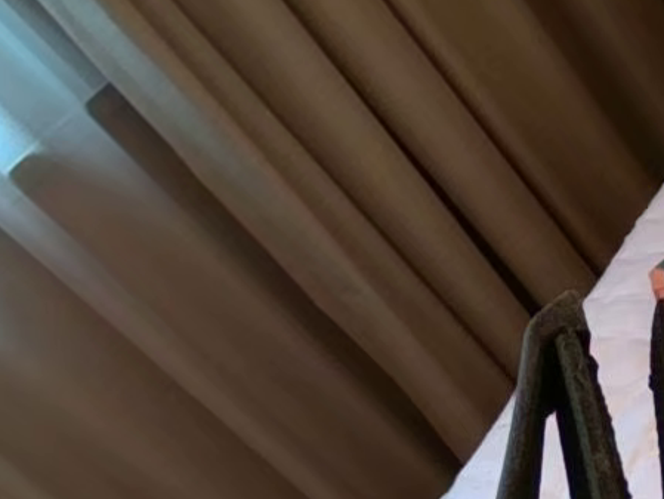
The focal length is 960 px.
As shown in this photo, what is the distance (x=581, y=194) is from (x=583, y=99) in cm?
18.6

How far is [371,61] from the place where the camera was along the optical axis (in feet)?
5.36

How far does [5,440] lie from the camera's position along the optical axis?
58.53 inches

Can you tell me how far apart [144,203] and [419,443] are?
2.046ft

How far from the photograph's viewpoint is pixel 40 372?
1.50m

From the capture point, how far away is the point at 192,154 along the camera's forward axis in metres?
1.56

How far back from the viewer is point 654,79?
1.85 meters

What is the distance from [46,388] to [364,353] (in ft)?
1.75

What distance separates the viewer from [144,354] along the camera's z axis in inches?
61.86

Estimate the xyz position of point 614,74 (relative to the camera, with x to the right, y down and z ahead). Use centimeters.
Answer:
(55.9, -35.0, 186.5)

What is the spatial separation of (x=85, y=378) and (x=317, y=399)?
38.2cm

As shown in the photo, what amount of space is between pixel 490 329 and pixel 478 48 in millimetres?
509

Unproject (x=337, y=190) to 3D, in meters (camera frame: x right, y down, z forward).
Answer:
(0.017, -0.095, 1.644)

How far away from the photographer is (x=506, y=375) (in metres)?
1.72

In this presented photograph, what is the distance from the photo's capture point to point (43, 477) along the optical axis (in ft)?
4.93

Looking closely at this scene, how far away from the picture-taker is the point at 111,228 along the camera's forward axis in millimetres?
1586

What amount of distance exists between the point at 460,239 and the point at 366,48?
354 mm

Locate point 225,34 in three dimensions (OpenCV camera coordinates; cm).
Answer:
(-15.1, -32.5, 158.8)
